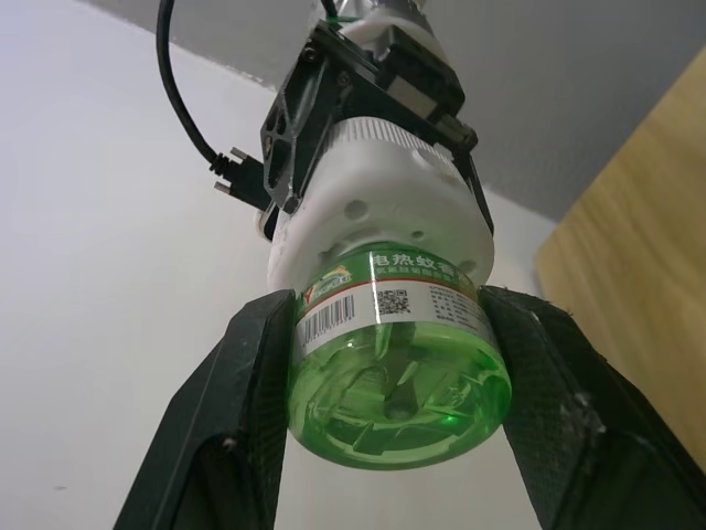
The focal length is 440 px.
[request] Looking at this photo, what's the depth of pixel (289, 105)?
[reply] Depth: 124 millimetres.
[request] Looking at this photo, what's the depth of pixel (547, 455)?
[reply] Depth: 68 millimetres.
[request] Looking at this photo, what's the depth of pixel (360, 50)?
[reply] Depth: 141 millimetres.
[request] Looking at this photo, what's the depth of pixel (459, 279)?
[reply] Depth: 92 millimetres.
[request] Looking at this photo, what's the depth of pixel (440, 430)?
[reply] Depth: 83 millimetres.
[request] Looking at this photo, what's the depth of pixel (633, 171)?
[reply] Depth: 415 millimetres.
